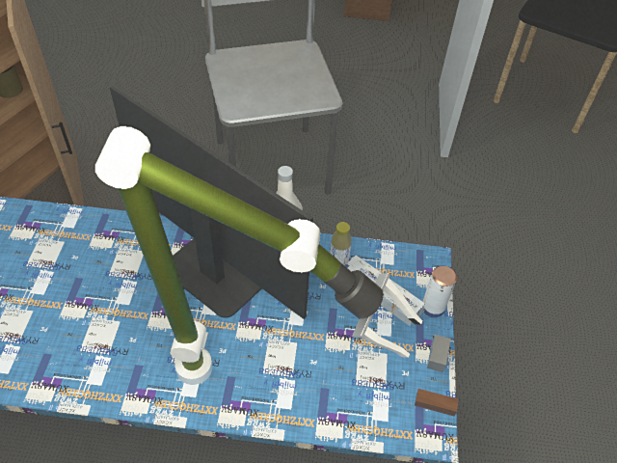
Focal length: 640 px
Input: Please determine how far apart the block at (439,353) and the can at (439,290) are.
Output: 0.13 meters
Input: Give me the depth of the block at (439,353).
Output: 1.34 meters
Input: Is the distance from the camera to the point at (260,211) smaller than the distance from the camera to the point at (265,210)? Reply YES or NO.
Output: YES
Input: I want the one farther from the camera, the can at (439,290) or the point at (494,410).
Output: the point at (494,410)
